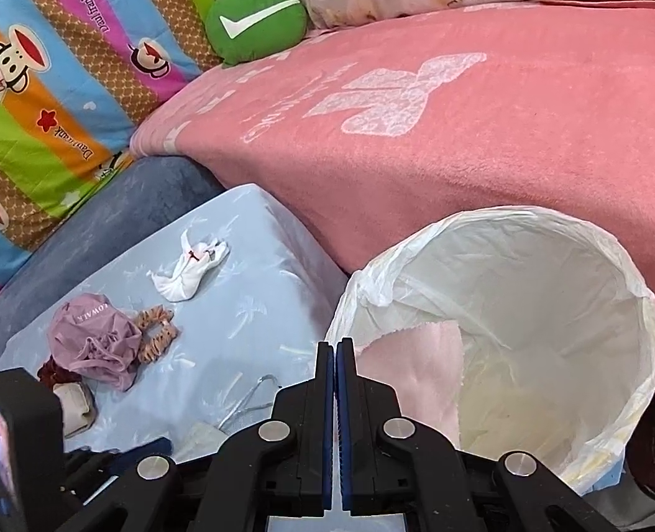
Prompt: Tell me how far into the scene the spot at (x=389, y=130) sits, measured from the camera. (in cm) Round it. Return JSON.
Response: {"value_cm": 43}

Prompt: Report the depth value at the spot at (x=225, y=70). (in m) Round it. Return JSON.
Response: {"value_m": 1.17}

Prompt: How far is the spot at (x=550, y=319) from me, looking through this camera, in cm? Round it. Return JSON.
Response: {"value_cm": 34}

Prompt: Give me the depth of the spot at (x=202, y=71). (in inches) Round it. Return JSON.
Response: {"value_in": 46}

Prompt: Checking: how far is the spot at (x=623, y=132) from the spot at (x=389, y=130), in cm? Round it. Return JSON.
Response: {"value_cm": 27}

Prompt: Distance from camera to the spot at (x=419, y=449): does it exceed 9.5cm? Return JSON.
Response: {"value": false}

